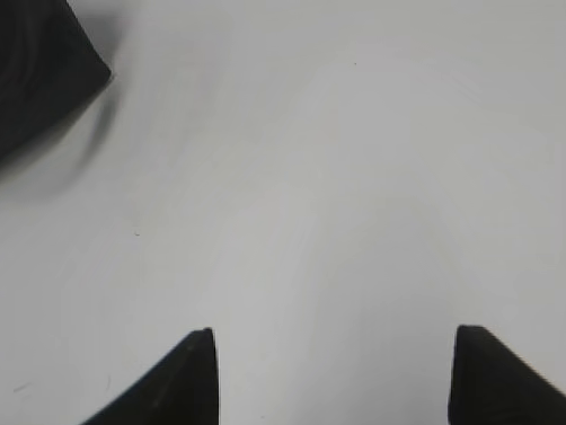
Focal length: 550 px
### How far sideways must you move the gripper to be aligned with the fabric seen at <41, 68>? Round it.
The left-right offset of the fabric seen at <41, 68> with respect to the end effector is 21cm to the left.

### Checking: how far is the fabric seen at <41, 68> from my camera right now? Round it.
Relative to the camera, the fabric seen at <41, 68> sits at a depth of 41cm.

